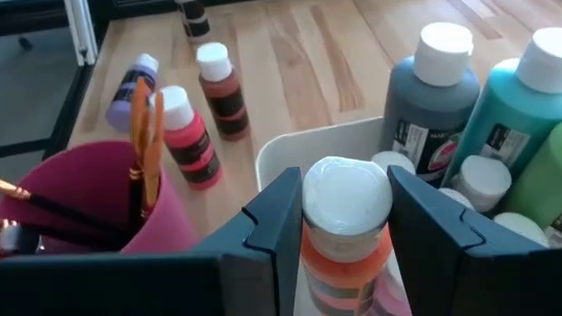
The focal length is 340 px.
**Question:** Suppose I rotate this shot 90° clockwise to make it portrait. Will the white cap at pixel x=556, y=56 sit lower or higher in the frame than the red-orange bottle at pixel x=218, y=78?
**Answer:** Lower

**Question:** In image pixel coordinates, with x growing rightward, does the white cap at pixel x=556, y=56 have a smaller x value than the red-orange bottle at pixel x=218, y=78?
**Answer:** No

